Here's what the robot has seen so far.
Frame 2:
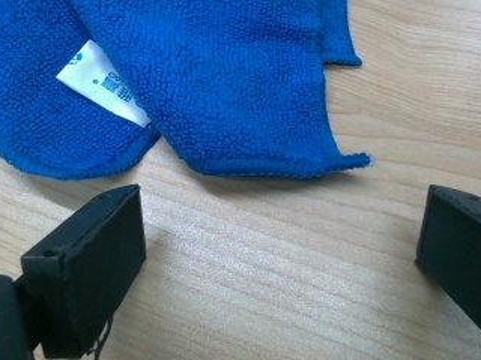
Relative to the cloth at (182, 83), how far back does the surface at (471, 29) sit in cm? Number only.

3.5

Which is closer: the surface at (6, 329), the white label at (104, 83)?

surface at (6, 329)

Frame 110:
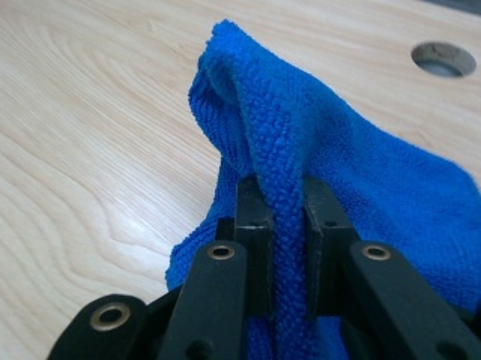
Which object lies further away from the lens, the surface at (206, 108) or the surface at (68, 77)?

surface at (68, 77)

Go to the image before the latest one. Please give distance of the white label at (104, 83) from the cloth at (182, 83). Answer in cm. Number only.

3.4

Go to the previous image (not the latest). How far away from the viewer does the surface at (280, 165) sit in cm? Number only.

10.7

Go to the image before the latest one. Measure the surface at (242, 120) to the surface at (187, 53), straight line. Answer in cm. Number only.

3.1

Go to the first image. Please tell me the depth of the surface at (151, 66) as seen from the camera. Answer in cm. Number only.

11.0

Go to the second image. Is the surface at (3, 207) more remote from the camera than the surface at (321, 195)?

yes

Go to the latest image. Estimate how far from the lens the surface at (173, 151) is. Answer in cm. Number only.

21.7

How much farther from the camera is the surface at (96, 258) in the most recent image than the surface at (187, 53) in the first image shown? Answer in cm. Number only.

6.1

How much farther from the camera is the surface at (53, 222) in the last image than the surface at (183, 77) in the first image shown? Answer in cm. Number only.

7.9

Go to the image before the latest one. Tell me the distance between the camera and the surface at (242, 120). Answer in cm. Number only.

11.0

